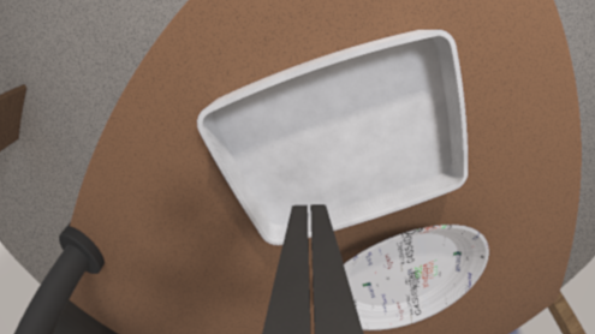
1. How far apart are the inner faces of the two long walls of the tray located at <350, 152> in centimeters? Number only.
12.7
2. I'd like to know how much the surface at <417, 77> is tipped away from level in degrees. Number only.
0
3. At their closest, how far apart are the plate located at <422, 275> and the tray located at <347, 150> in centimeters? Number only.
3.1
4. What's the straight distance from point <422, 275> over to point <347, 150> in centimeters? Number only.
22.3
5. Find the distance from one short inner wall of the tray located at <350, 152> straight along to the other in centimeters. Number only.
18.3
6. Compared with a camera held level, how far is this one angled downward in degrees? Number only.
61
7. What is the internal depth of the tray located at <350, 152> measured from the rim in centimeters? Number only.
2.3
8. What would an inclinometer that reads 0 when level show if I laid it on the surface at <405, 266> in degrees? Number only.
0
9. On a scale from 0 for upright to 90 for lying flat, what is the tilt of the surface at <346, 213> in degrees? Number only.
1
